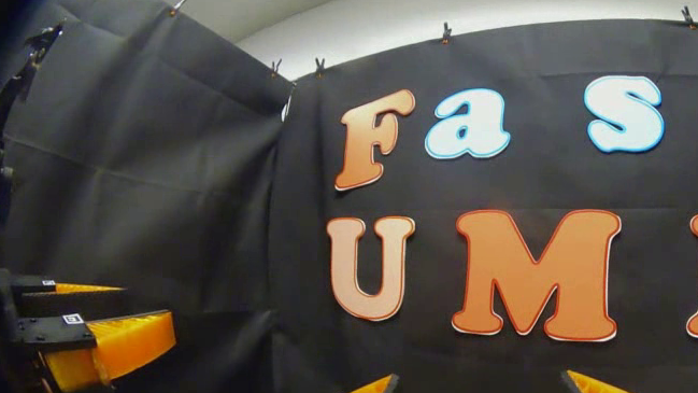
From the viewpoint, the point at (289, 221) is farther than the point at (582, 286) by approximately 0.662 m.
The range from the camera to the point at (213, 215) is 1.159 m.
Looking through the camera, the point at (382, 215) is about 0.965 m away.
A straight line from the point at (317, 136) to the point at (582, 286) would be 1.026 m long.
